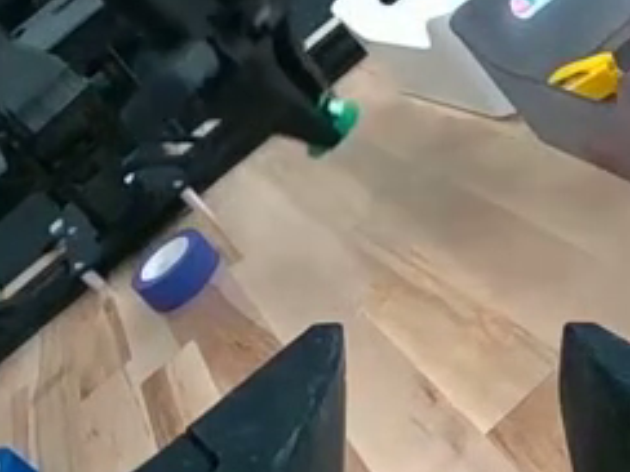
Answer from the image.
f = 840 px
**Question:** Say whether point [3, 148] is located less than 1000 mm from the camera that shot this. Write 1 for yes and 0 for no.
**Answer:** 1

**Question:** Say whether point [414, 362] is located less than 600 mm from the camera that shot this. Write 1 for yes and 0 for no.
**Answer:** 1

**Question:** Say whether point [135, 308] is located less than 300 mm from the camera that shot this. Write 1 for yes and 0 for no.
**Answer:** 0

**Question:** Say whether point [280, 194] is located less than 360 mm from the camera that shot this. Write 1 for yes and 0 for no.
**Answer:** 0

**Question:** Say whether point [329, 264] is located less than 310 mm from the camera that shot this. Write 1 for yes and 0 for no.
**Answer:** 0

